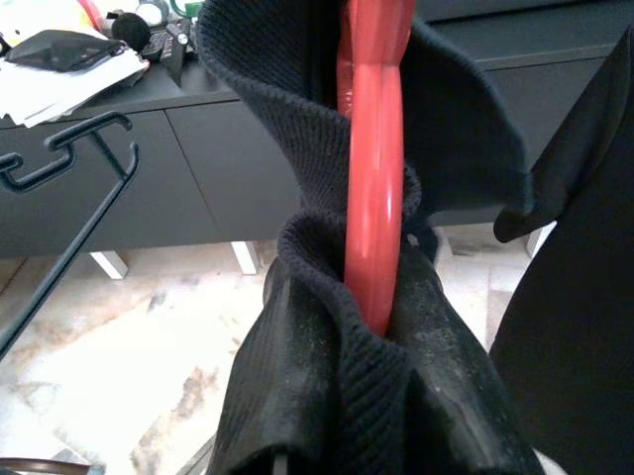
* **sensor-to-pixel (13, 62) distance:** 62.2 centimetres
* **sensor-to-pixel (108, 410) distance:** 82.9 centimetres
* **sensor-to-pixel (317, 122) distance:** 6.9 centimetres
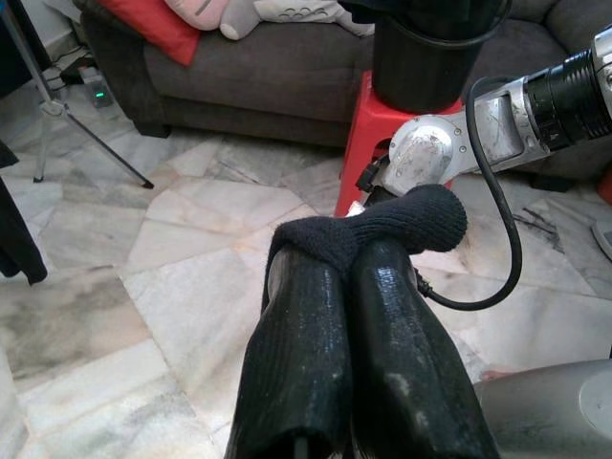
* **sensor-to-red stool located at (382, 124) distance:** 94.6 centimetres
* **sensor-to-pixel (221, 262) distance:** 115.8 centimetres
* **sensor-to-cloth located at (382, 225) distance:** 8.7 centimetres
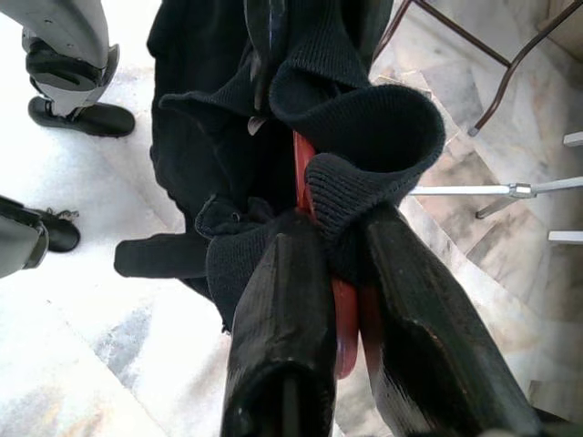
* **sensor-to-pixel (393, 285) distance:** 6.0 centimetres
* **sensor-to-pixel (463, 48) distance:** 112.8 centimetres
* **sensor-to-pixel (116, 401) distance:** 73.8 centimetres
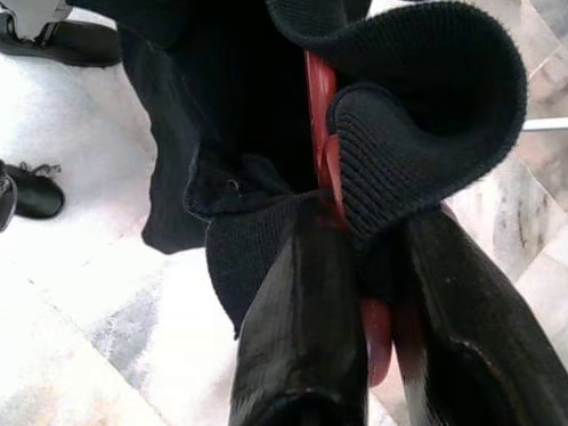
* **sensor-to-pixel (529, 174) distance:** 99.2 centimetres
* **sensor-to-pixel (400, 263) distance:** 6.7 centimetres
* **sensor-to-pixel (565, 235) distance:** 102.6 centimetres
